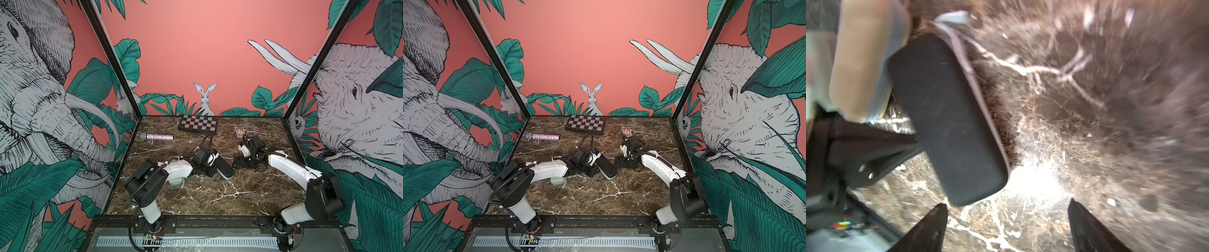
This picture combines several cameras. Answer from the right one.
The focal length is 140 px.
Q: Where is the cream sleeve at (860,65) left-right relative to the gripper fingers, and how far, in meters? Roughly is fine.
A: 0.20 left
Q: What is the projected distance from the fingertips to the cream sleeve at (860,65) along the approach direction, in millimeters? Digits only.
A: 139
